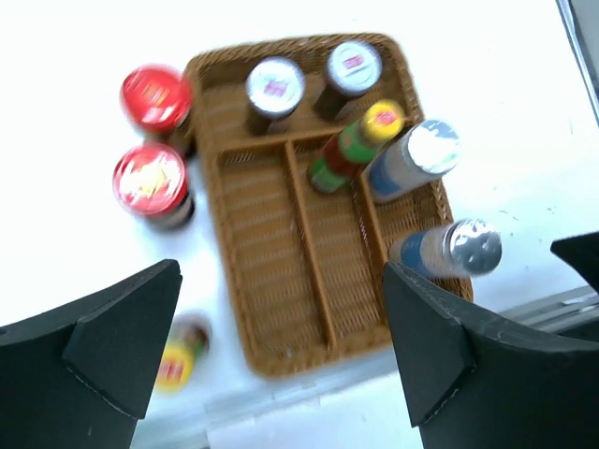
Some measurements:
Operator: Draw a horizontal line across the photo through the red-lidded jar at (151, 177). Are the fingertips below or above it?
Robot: below
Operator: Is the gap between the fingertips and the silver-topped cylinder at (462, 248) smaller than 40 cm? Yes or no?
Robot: yes
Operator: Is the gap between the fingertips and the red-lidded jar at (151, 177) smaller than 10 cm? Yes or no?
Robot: no
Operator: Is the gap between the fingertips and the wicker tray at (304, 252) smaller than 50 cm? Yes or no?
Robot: yes
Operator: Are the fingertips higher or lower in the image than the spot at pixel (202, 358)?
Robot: higher
